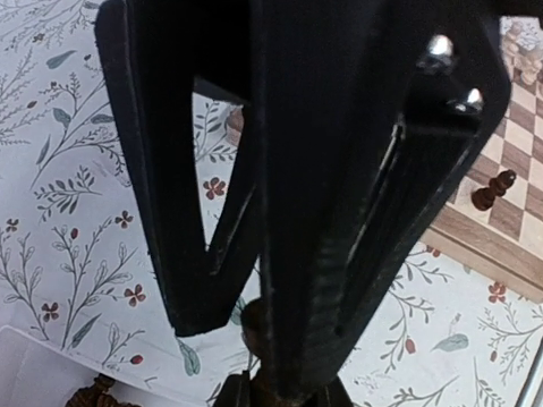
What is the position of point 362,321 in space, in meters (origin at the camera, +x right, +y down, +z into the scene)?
(0.018, 0.023, 0.072)

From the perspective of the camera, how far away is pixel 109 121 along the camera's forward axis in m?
0.29

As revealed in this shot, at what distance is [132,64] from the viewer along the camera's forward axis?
6.7cm

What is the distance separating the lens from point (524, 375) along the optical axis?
8.99 inches

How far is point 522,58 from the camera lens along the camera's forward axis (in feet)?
1.10

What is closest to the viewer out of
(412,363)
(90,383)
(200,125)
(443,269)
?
(90,383)

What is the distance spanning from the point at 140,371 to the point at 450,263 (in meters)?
0.23

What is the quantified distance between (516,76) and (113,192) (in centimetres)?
39.3

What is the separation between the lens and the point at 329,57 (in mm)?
41

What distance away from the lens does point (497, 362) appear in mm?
233

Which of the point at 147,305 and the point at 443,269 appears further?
the point at 443,269

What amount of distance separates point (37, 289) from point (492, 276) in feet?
1.08

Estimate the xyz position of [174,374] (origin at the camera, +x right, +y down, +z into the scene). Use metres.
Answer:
(-0.060, 0.105, 0.218)

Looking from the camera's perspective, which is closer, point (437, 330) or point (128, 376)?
point (128, 376)

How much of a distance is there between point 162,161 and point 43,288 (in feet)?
0.72

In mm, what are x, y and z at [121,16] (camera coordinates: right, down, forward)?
(-30, -36, 66)

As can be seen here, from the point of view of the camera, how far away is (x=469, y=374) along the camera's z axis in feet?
0.75

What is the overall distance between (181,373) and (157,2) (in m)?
0.21

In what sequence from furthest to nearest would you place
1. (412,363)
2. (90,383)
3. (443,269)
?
1. (443,269)
2. (412,363)
3. (90,383)

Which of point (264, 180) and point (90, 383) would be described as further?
point (90, 383)

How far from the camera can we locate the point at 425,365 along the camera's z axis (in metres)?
0.23

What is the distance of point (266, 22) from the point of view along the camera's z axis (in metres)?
0.04
